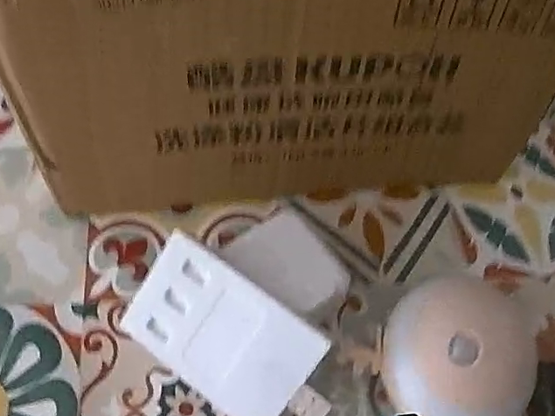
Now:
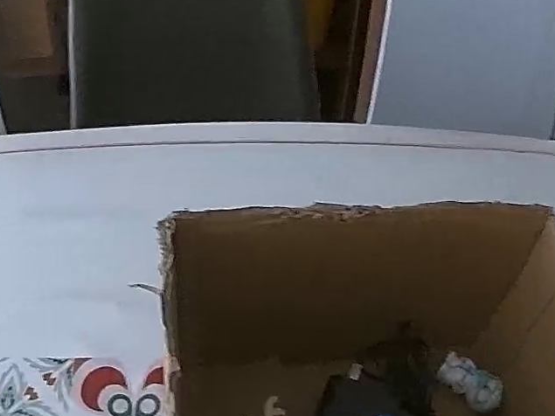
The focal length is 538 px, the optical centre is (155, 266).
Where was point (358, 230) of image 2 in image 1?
out of view
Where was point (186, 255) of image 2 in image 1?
out of view
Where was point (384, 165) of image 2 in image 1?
out of view
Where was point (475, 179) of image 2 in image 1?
out of view
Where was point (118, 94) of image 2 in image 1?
out of view
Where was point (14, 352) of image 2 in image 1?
out of view
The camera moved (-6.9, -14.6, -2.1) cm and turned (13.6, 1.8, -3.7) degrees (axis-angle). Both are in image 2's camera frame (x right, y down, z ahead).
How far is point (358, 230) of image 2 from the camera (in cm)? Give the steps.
Same point in image 1: out of view, so can't triangulate
Estimated depth ≈ 26.6 cm
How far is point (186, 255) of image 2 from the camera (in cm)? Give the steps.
Same point in image 1: out of view, so can't triangulate
Estimated depth ≈ 27.9 cm
